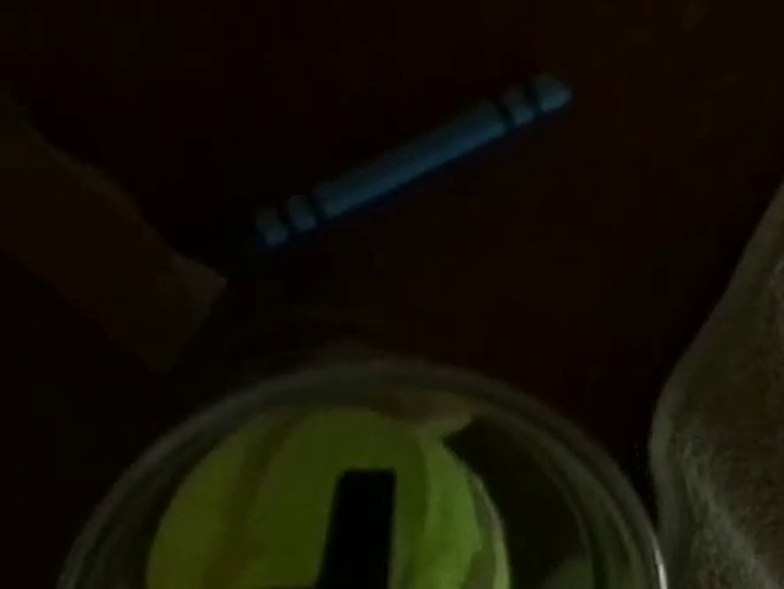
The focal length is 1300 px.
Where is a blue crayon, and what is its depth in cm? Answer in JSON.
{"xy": [437, 149], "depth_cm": 28.3}
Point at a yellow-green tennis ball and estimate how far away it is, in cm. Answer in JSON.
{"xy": [249, 513], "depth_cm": 20.5}
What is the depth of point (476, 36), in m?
0.282
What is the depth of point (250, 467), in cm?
20.7
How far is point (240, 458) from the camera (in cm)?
20.8
